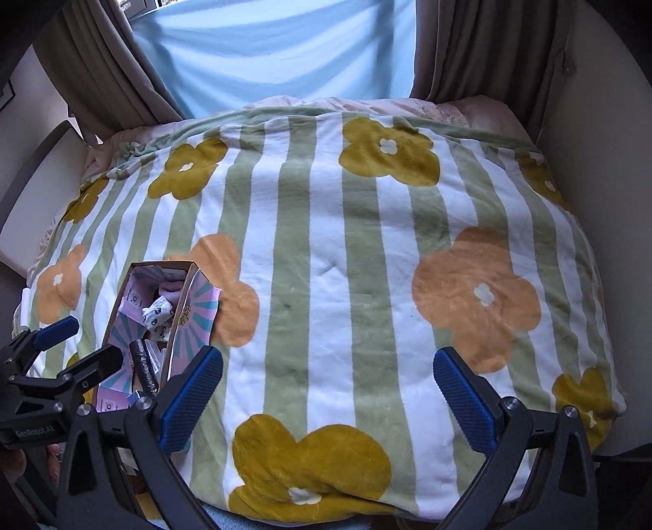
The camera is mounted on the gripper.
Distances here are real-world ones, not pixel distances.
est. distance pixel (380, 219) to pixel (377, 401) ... 0.334 metres
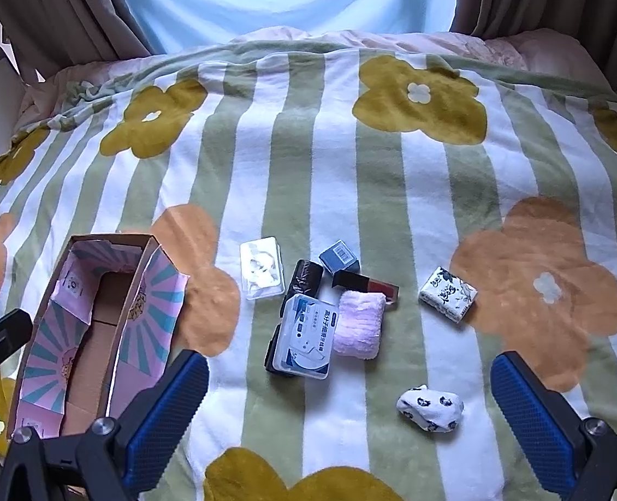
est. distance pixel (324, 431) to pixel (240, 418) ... 0.100 metres
